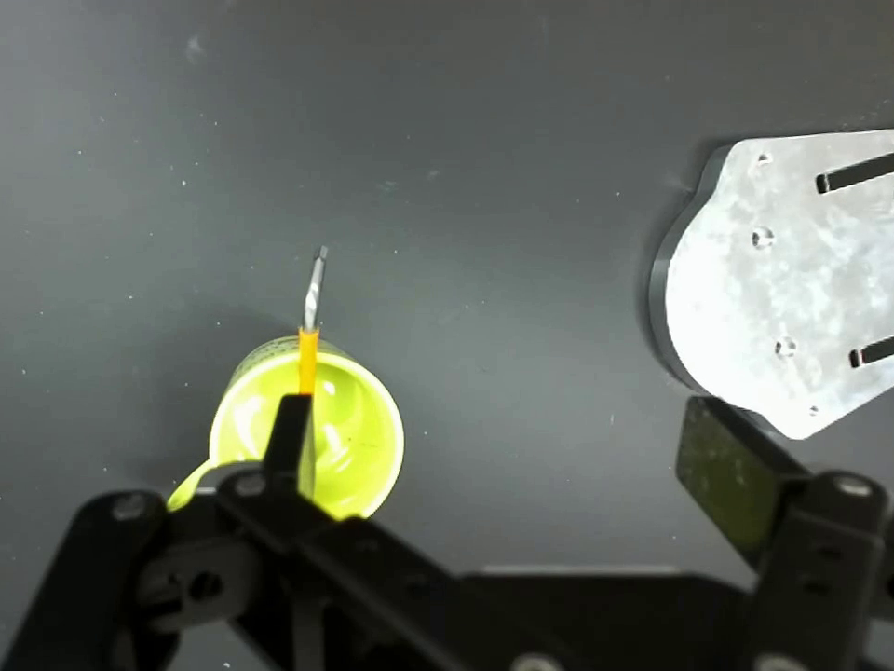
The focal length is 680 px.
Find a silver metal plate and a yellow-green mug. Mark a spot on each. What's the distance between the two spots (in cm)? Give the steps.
Silver metal plate: at (799, 271), depth: about 42.2 cm
Yellow-green mug: at (356, 413), depth: about 39.3 cm
Gap in the image plane: about 28.5 cm
Depth gap = 42.2 - 39.3 = 2.9 cm
Straight-line distance = sqrt(gap in the image plane^2 + depth gap^2) = sqrt(28.5^2 + 2.9^2) = 28.6 cm
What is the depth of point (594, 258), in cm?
42.2
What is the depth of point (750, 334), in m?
0.42
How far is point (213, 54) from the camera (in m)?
0.38
